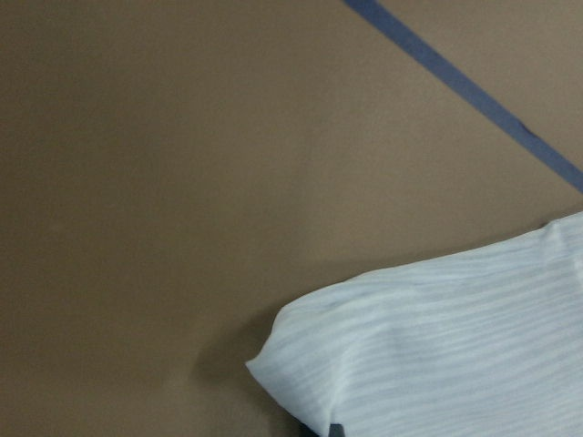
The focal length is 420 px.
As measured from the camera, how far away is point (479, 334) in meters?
0.20

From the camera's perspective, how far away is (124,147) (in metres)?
0.15

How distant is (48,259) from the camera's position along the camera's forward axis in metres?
0.14

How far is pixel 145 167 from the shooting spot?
149mm

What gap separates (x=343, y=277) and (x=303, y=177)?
0.04m

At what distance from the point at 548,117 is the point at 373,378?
0.502 feet

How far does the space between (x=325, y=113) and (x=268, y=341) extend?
93 millimetres

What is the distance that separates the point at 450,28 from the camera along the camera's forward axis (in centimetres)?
18.9

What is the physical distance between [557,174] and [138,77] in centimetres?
20.2

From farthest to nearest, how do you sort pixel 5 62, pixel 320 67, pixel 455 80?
pixel 455 80 > pixel 320 67 > pixel 5 62

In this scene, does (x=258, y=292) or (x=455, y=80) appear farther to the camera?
(x=455, y=80)

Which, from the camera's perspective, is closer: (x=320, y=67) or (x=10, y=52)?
(x=10, y=52)

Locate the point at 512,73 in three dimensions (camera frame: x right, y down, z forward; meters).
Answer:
(0.105, -0.071, 0.202)

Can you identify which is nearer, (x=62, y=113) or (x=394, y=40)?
(x=62, y=113)

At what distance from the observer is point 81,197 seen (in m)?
0.14

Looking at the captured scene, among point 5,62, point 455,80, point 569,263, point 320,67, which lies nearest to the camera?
point 5,62

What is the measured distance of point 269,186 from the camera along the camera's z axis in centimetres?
16.4

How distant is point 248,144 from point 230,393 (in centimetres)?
9.5

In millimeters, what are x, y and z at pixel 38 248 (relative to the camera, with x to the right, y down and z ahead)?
(-83, 9, 139)

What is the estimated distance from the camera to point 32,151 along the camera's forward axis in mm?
138

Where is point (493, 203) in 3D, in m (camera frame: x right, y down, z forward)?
(0.095, -0.008, 0.201)

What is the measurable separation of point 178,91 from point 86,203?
5.1cm

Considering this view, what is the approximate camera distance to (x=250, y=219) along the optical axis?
162mm
